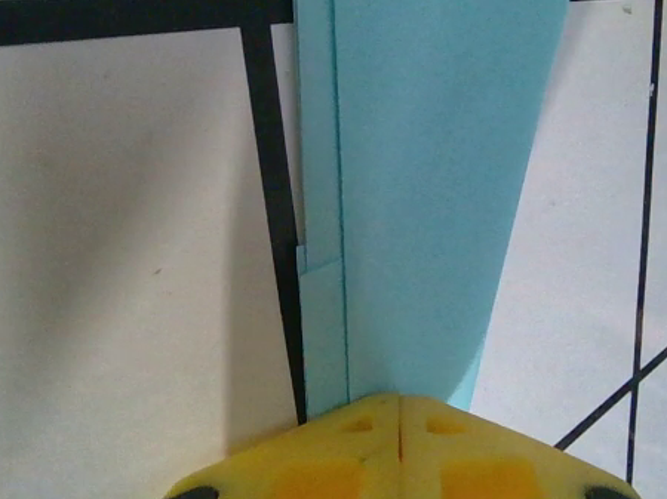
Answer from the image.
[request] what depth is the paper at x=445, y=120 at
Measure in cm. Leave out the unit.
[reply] 8.6
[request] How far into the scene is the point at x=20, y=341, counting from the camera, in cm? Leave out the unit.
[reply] 6.1
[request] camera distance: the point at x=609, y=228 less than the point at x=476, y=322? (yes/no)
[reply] no
